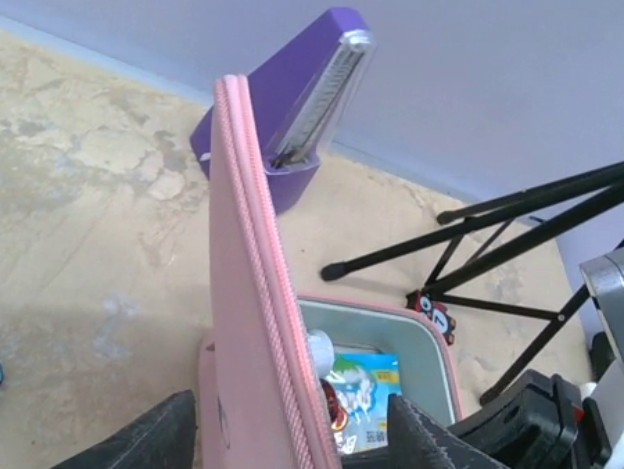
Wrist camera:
Operator: Say how far the tool tip is from the purple metronome. Report lengths in inches.
Robot: About 14.4 in from the purple metronome.
